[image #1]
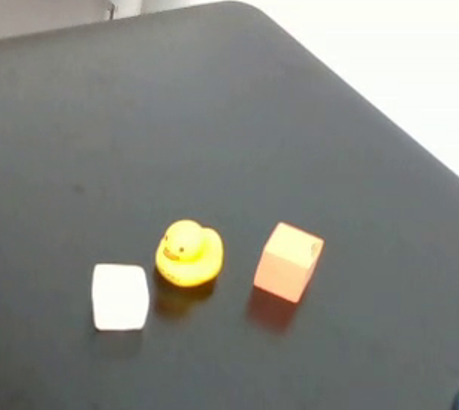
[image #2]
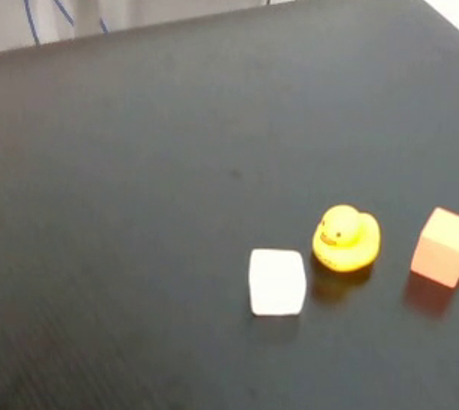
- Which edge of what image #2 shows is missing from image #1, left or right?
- Left.
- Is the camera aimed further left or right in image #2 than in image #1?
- Left.
